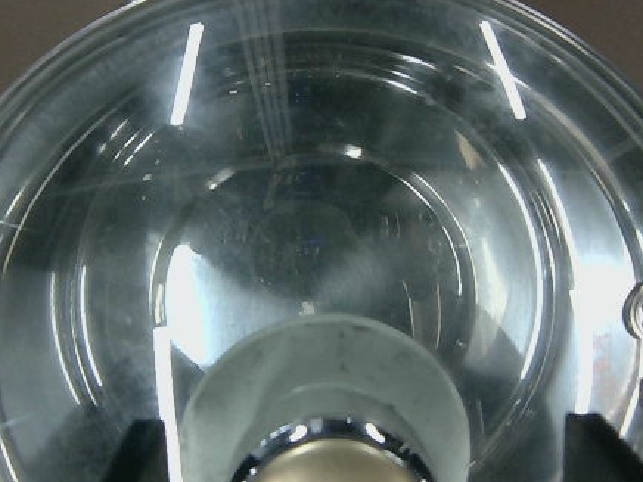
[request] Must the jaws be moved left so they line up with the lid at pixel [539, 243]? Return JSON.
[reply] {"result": false}
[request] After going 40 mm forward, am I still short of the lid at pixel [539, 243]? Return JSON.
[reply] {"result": true}
